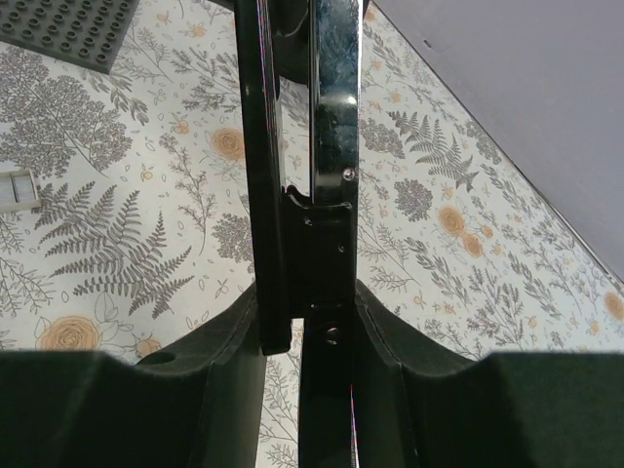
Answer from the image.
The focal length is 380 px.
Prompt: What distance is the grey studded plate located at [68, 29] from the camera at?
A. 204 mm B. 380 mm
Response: B

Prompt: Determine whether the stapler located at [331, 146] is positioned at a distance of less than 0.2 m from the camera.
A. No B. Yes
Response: B

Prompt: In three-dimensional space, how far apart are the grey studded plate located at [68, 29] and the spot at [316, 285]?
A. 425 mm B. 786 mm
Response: A

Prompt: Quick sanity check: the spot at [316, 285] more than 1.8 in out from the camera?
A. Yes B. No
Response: A

